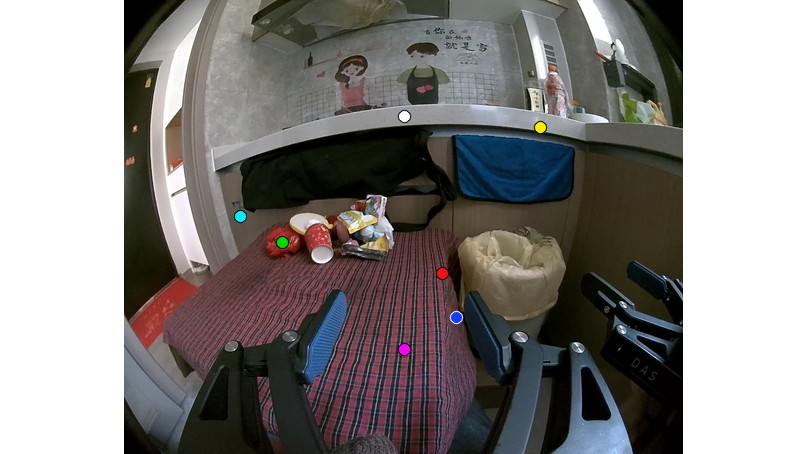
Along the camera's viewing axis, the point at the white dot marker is 0.471 metres out.
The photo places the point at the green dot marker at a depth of 0.476 metres.
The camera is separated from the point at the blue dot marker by 0.368 metres.
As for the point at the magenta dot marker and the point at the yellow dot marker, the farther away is the point at the yellow dot marker.
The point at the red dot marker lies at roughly 0.396 metres from the camera.
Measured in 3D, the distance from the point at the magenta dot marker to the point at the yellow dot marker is 0.572 metres.
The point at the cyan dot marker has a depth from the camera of 0.717 metres.
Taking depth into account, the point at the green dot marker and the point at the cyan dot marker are 0.467 metres apart.
